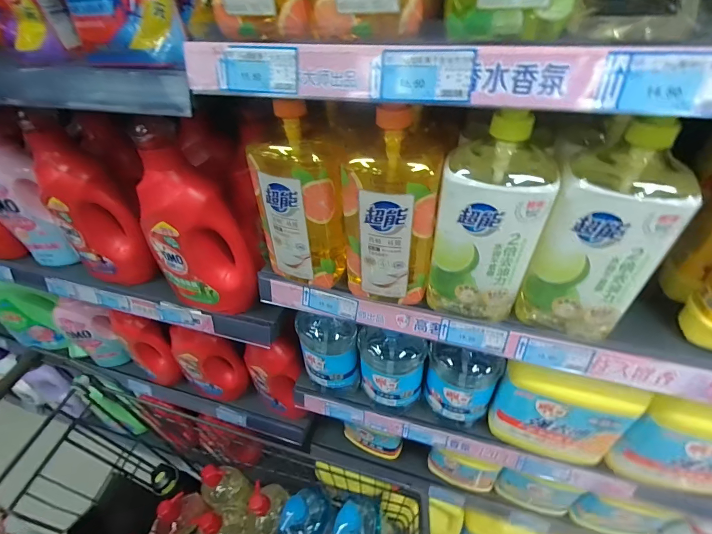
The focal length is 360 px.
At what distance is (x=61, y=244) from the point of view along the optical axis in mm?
711

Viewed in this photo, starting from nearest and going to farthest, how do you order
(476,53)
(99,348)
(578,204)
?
1. (476,53)
2. (578,204)
3. (99,348)

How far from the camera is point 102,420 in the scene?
0.744 m

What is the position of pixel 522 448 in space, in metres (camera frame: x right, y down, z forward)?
(0.290, 0.317, 0.624)

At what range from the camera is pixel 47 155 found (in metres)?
0.548

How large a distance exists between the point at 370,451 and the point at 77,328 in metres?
0.776

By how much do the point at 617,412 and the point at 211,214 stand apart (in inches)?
25.23

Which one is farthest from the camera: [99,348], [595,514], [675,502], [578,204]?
[99,348]

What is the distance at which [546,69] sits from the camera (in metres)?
0.265

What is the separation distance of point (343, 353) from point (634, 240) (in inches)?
19.21

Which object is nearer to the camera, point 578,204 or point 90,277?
point 578,204

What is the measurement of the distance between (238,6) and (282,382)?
709 millimetres

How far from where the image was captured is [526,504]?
2.548ft

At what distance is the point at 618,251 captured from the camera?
0.340 metres

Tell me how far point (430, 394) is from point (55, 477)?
727 millimetres

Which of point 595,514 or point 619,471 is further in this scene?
point 595,514

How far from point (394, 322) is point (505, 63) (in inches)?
12.92

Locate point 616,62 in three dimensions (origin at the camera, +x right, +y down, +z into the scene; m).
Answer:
(0.183, -0.144, 0.251)

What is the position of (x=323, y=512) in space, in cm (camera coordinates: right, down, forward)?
(-6.6, 50.4, 73.1)

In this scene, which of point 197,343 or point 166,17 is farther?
point 197,343

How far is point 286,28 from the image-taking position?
1.021ft

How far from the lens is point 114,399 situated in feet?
2.516

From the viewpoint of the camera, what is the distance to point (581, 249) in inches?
13.93
